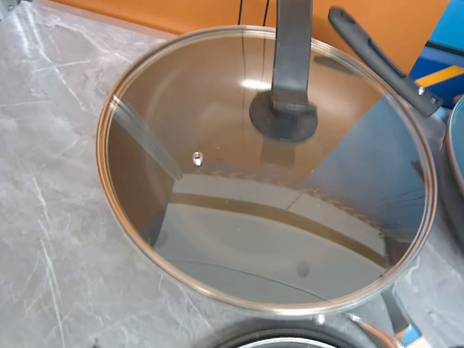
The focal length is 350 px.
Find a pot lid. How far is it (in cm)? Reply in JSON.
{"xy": [301, 140], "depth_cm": 30.0}
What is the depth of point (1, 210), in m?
0.330
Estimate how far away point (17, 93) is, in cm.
41.2
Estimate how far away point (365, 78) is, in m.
0.413
